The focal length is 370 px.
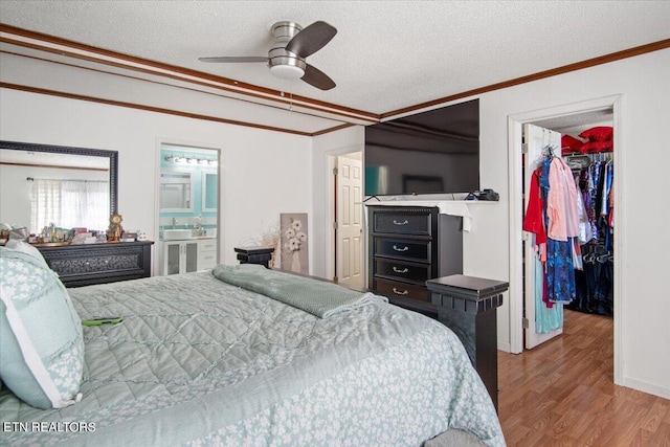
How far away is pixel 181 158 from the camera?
226 inches

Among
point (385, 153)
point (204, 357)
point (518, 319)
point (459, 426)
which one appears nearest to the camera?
point (204, 357)

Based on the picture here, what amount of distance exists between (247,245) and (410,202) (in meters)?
2.35

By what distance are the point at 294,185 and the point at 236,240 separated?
1225 mm

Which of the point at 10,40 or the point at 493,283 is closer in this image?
the point at 493,283

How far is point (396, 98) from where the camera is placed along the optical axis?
147 inches

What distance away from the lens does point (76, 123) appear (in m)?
3.62

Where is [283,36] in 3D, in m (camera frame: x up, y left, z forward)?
(1.15, 0.32, 2.26)

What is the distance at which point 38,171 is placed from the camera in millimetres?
3453

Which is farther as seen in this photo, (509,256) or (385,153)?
(385,153)

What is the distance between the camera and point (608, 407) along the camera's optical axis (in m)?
2.33

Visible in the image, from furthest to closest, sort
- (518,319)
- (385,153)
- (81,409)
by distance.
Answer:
(385,153)
(518,319)
(81,409)

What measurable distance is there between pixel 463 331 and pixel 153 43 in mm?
2604

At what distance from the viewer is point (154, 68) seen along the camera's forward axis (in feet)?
9.14

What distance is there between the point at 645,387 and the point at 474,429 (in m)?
2.04

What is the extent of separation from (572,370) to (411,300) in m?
1.96

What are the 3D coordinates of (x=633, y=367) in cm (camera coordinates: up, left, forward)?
(-102, -211, 258)

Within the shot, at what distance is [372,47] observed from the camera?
2.56 meters

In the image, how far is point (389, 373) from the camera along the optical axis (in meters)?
1.19

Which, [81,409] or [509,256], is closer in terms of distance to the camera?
[81,409]

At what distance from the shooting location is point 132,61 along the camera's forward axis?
106 inches

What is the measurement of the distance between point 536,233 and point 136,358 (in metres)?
3.23

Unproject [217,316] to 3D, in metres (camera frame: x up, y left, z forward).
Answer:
(-0.39, 0.49, 1.52)
